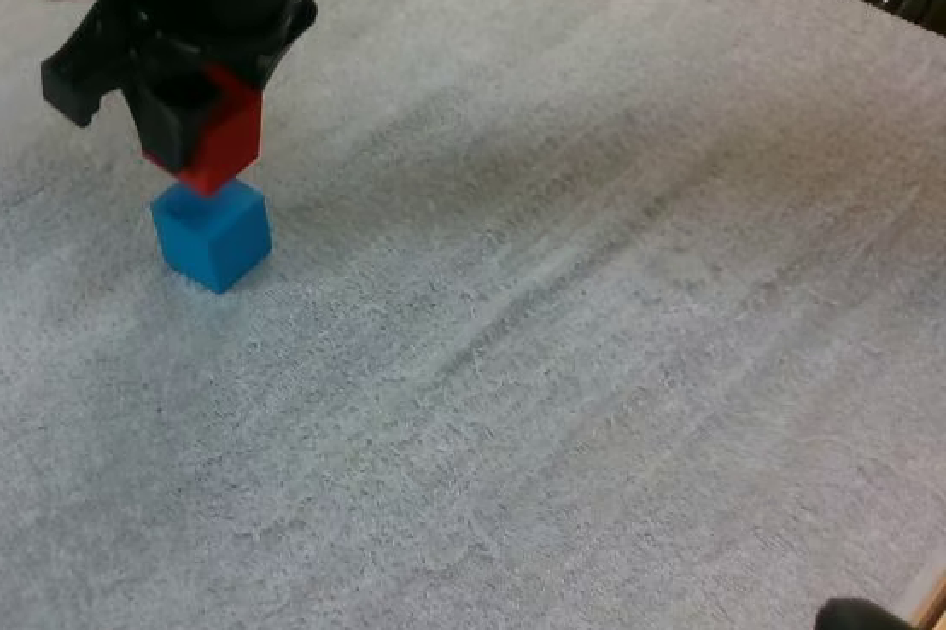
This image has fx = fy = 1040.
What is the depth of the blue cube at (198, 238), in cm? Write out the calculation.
Real size ≈ 5.4 cm
Edges: (159, 243), (268, 230)
Size in pixels = √((268 - 159)² + (243 - 230)²) = 110 px
Depth = focal length · real size / size in pixels = 1040 · 5.4 / 110 = 51.1 cm
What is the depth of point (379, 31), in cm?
65.8
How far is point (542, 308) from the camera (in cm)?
51.6
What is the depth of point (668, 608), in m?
0.419
